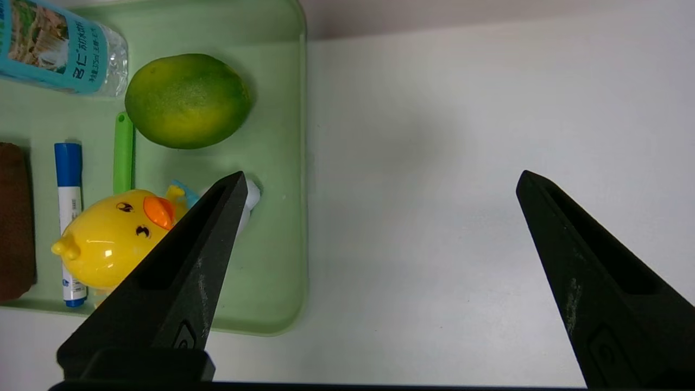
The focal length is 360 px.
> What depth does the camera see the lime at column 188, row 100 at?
Somewhere near 23.1 centimetres.
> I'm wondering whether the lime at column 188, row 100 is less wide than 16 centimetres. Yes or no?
Yes
